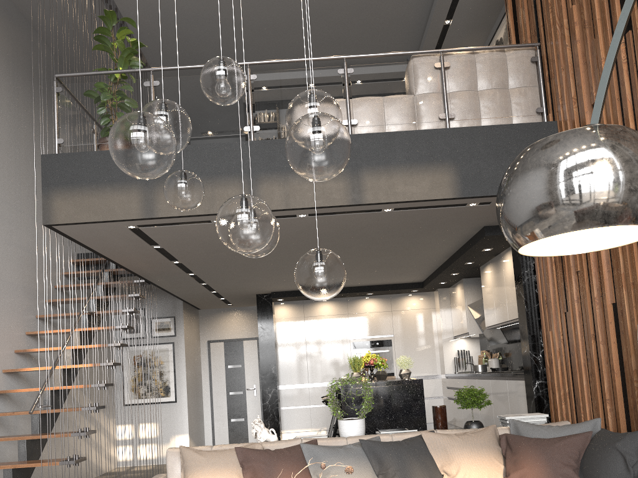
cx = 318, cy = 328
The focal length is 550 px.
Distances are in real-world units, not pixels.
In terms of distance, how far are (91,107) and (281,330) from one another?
5075 mm

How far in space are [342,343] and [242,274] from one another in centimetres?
264

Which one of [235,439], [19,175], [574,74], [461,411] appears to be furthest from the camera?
[235,439]

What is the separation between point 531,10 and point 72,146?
4339 mm

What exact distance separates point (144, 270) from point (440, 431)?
4.15 meters

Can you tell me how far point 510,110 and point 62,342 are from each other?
6.01m

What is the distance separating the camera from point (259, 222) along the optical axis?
2.13 meters

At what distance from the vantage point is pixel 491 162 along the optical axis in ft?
14.8

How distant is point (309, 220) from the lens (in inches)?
191

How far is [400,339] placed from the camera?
914 centimetres

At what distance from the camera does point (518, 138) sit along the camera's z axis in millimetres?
4541

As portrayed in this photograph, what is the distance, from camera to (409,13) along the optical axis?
7220 millimetres

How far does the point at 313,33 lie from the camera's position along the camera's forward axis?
7.50 metres

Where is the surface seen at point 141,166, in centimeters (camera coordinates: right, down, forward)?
(-62, -57, 191)

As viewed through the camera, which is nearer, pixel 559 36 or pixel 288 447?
pixel 288 447

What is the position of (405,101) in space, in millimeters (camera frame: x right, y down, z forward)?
(736, -1929, 4652)

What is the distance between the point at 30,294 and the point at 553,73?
5992mm

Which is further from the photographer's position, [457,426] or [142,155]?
[457,426]

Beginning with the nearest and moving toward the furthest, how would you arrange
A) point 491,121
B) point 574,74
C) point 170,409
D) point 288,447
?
point 288,447 < point 574,74 < point 491,121 < point 170,409

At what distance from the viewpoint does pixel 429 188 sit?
4.50 meters

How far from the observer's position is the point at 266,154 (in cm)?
453

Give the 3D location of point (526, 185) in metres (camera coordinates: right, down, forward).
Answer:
(0.39, -0.27, 1.02)

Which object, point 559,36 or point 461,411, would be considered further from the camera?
point 461,411
